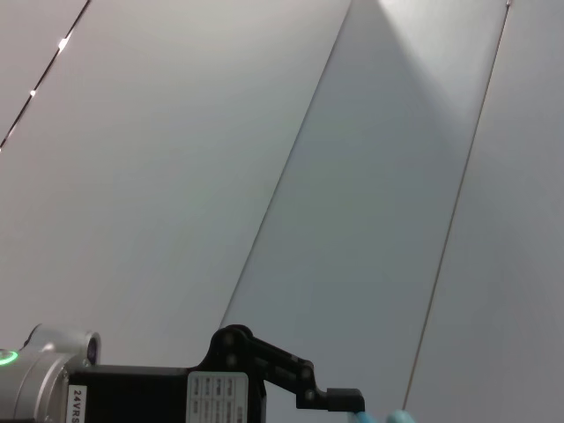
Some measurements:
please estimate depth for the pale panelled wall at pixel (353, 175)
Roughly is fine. From the lens, the pale panelled wall at pixel (353, 175) is about 0.78 metres away.
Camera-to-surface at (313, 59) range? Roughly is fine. The surface at (313, 59) is at a depth of 1.00 metres.
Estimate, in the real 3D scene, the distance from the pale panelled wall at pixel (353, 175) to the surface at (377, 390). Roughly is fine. A string stretched from the pale panelled wall at pixel (353, 175) to the surface at (377, 390) would measure 0.32 metres.
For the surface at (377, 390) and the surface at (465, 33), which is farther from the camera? Comparing the surface at (465, 33) and the surface at (377, 390), the more distant object is the surface at (465, 33).
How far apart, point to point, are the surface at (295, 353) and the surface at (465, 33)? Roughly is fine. The real-world distance between the surface at (295, 353) and the surface at (465, 33) is approximately 0.49 metres.
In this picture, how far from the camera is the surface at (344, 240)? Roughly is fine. From the lens, the surface at (344, 240) is about 0.73 metres away.
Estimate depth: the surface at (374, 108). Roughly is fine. From the look of it, the surface at (374, 108) is 0.81 metres from the camera.
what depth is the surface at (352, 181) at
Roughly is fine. The surface at (352, 181) lies at roughly 0.78 metres from the camera.
